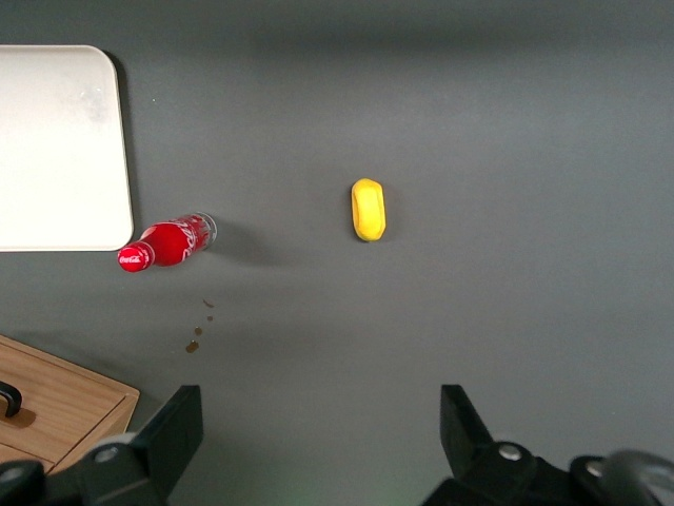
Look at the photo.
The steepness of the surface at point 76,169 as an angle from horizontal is 0°.
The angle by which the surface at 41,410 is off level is 89°.
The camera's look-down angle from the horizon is 79°.
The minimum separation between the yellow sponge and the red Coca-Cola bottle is 7.4 in.
